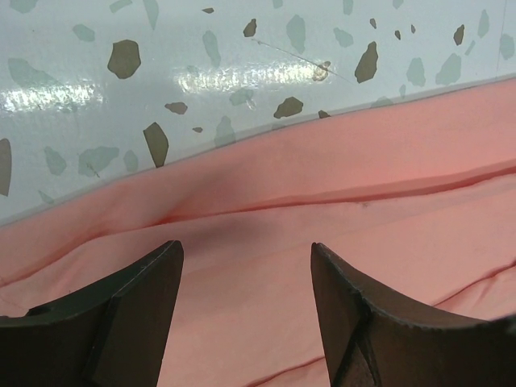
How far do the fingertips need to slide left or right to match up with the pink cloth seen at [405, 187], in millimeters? Right 112 millimeters
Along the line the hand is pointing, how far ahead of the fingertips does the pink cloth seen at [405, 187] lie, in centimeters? 7.4 centimeters
